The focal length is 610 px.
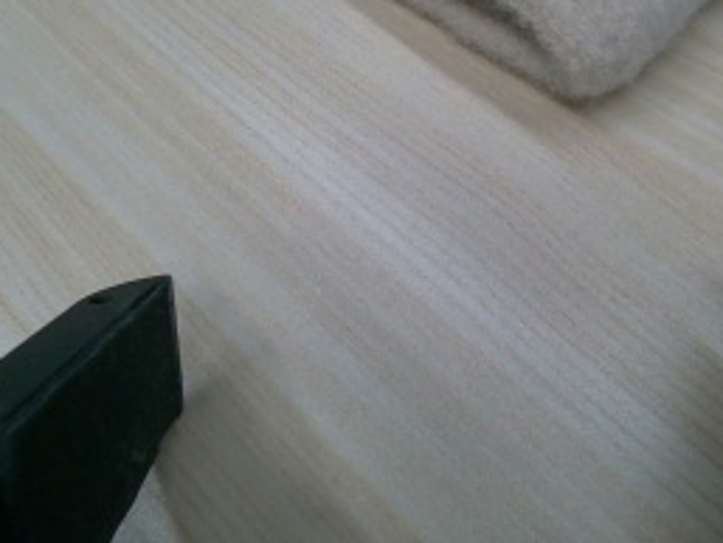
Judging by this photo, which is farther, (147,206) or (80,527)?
(147,206)

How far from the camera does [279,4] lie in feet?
0.464

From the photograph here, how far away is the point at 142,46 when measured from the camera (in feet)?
0.453

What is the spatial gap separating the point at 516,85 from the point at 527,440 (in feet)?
0.241

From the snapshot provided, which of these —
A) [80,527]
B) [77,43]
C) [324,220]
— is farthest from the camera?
[77,43]

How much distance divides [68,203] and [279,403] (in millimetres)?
59

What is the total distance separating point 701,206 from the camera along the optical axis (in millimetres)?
111

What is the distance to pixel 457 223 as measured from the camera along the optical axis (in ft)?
0.372

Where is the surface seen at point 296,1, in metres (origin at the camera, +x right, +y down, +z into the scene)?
(-0.015, -0.063, 0.141)

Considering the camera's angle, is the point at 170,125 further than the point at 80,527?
Yes

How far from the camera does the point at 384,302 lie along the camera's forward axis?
0.353 ft

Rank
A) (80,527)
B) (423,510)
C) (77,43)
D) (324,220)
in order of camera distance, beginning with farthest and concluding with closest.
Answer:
1. (77,43)
2. (324,220)
3. (423,510)
4. (80,527)

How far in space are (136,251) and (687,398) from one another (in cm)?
10.0

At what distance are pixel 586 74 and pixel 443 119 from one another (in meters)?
0.029

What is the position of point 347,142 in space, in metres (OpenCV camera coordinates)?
(-0.003, -0.026, 0.123)

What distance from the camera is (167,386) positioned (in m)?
0.084

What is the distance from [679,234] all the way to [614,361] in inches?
1.14

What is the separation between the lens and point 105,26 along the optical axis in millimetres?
142

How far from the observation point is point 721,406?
9.6 centimetres

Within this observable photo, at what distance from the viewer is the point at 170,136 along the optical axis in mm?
127

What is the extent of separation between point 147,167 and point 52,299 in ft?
0.101

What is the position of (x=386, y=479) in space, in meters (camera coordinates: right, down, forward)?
(0.004, 0.032, 0.095)

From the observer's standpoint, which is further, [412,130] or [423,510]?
[412,130]
